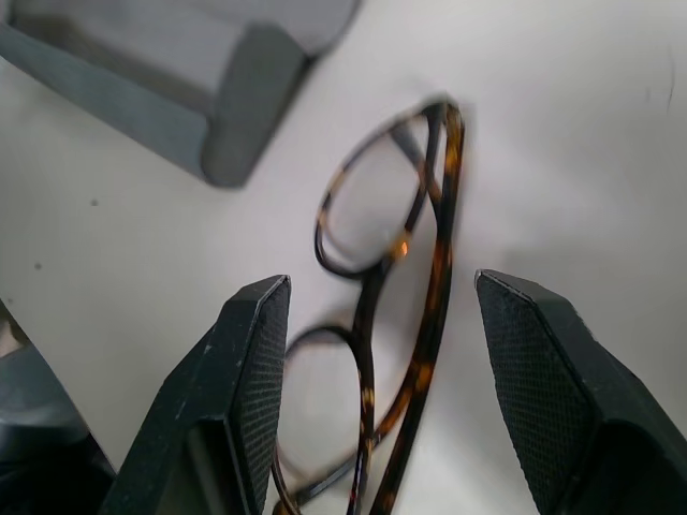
What distance separates pixel x=238, y=361 from the camera, in mm? Tell me briefly. Answer: 66mm.
Straight-line distance, pixel x=175, y=52 to pixel x=246, y=384, in mm? Tell me briefly. Answer: Straight line: 177mm.
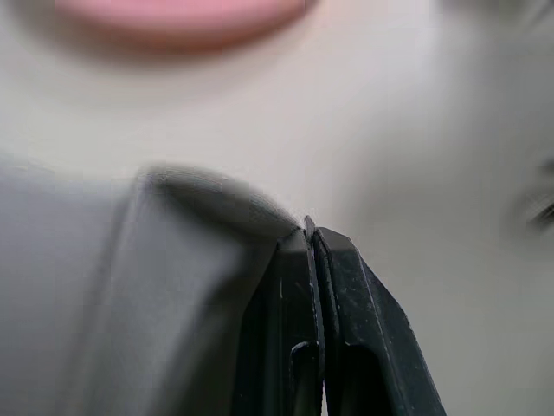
What distance separates pixel x=517, y=36 from the camera, in mm? Tell me briefly. Answer: 172mm.
Straight-line distance, pixel x=517, y=36 to pixel x=341, y=197, in mm? Tell me briefly. Answer: Straight line: 135mm.
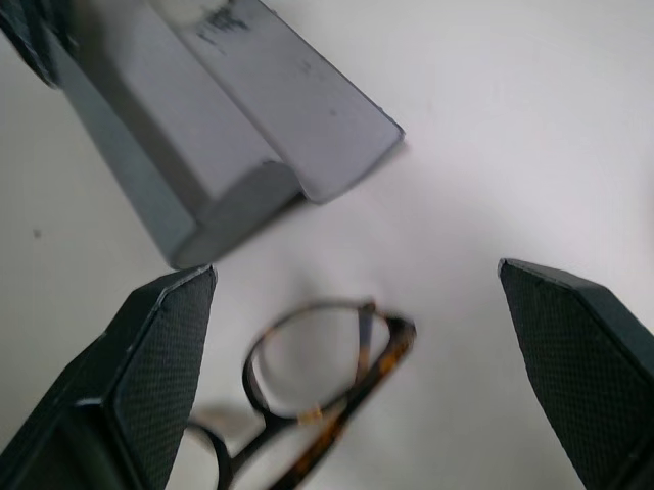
What distance separates pixel x=112, y=359 from the camera, in mm? Tell me briefly. Answer: 59mm.
Straight-line distance, pixel x=321, y=273 to pixel x=265, y=197, in mm? Tell me briefly. Answer: Straight line: 39mm.
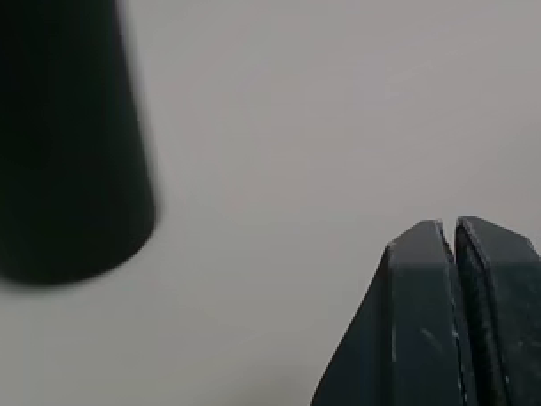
What distance separates pixel x=18, y=250 from the camera, in mm? Tell me briefly. Answer: 223mm.
Straight-line distance, pixel x=444, y=334 to pixel x=130, y=210, in mm? Tell me briefly. Answer: Straight line: 169mm.
